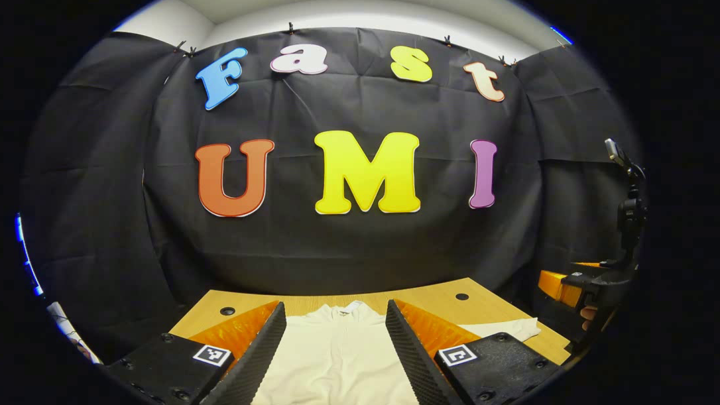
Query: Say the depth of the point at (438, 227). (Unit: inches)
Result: 27.9 in
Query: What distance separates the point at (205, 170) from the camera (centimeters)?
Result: 61.4 cm
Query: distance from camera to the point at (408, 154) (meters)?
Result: 0.690 m
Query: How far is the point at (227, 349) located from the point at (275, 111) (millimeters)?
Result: 776 mm
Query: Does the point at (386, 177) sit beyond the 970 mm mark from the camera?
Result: no
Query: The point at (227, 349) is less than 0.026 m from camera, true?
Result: no
